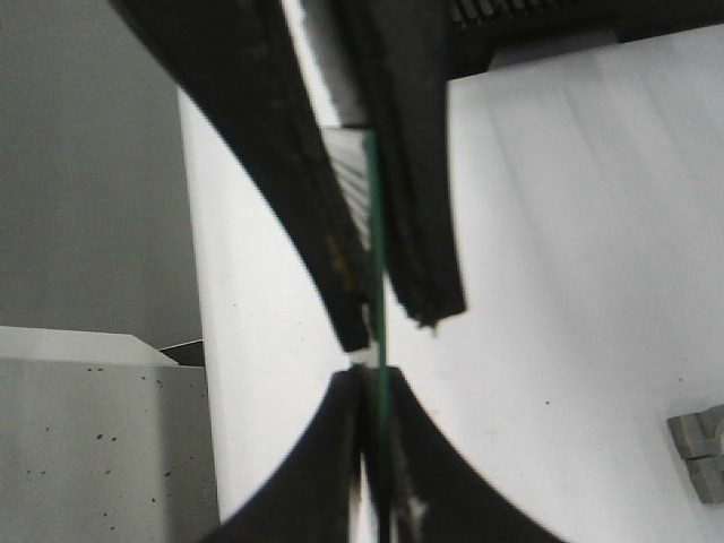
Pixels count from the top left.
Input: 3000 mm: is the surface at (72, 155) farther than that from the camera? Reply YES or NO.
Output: NO
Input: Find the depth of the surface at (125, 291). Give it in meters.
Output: Around 1.104 m
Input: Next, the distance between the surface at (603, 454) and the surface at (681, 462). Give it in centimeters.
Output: Around 3.5 cm
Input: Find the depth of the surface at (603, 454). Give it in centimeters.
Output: Around 26.4 cm
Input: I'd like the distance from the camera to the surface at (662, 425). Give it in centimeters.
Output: Around 26.7 cm
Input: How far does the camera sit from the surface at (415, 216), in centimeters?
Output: Around 8.5 cm
